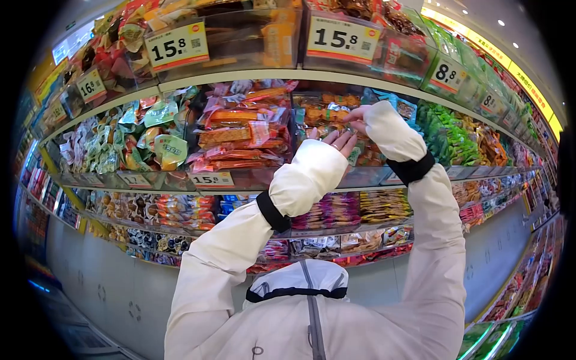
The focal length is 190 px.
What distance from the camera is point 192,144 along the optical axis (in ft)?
1.126

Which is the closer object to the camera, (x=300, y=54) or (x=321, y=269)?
(x=300, y=54)

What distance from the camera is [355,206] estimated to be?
0.537 meters

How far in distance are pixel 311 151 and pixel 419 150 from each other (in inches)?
6.84

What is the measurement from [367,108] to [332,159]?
0.359 ft

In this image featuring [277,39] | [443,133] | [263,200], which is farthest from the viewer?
[443,133]

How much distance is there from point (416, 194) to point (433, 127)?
0.348 meters

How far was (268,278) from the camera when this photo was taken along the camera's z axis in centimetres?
46.0

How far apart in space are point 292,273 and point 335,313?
0.287m

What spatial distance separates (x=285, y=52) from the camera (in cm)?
20.2

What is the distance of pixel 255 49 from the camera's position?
0.193 metres

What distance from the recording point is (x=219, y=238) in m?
0.261

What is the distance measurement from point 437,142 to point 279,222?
51.5 cm

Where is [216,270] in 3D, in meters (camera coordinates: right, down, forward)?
(-0.116, 0.151, 0.241)

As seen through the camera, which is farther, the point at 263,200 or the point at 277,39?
the point at 263,200

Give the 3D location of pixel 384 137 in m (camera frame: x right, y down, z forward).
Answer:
(0.147, -0.056, 0.261)

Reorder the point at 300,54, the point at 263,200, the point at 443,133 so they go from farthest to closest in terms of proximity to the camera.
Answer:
the point at 443,133 > the point at 263,200 > the point at 300,54

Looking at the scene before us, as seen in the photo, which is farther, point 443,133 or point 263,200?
point 443,133

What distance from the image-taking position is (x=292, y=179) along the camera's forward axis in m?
0.254

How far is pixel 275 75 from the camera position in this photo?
389 mm

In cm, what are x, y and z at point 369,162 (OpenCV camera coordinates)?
(16.3, -2.3, 36.2)

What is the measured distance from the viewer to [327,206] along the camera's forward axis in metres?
0.528

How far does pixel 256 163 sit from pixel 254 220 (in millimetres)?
109
